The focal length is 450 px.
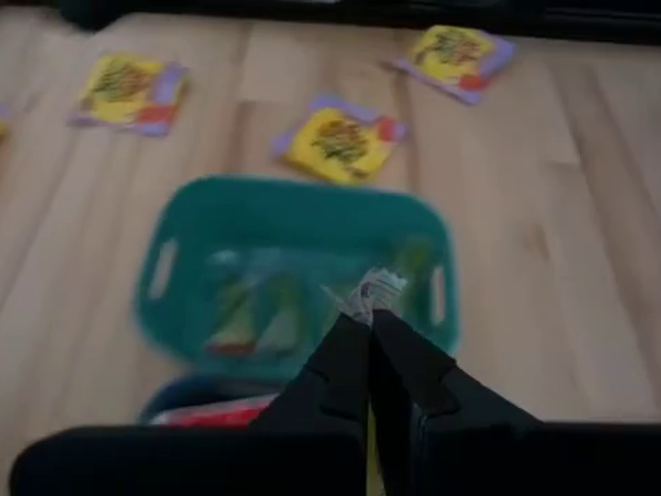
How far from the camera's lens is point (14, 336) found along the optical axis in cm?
25.2

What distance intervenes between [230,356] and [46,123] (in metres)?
0.26

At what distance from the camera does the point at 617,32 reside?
1.426 feet

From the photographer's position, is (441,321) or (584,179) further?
(584,179)

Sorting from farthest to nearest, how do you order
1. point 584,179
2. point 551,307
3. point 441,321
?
point 584,179
point 551,307
point 441,321

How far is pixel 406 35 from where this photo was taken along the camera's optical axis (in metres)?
0.43

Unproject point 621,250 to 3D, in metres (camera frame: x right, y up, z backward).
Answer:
(0.202, -0.002, -0.313)

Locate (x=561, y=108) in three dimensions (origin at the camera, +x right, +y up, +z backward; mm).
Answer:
(197, 119, -386)

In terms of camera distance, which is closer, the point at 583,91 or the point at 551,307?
the point at 551,307

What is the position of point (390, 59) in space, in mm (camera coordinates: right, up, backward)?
(54, 170, -406)

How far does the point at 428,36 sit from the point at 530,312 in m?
0.26

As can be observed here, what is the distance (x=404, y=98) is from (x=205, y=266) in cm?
22.5

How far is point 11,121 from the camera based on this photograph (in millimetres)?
340

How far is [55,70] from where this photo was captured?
37.3 cm

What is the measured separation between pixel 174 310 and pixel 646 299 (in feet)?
0.96

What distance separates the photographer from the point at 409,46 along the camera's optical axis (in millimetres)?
419

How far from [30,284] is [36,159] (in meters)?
0.11

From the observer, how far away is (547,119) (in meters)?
0.38

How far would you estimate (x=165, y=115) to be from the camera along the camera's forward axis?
34.8 centimetres

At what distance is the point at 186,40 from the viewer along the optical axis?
0.40m

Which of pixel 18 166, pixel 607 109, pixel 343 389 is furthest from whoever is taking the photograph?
pixel 607 109

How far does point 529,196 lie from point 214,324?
242mm

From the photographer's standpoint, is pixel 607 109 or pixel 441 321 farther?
pixel 607 109
